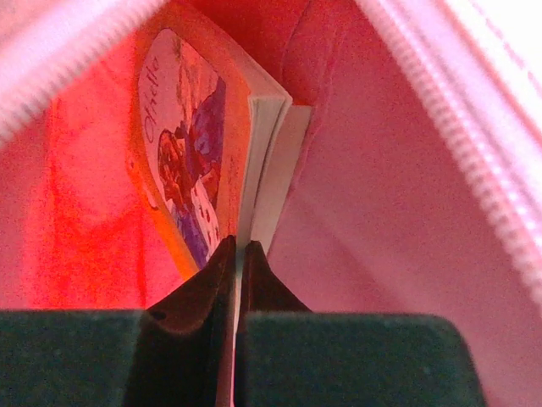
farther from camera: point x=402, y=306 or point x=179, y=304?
Point x=402, y=306
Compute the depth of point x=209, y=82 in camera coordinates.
0.151 meters
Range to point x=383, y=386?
0.030 meters
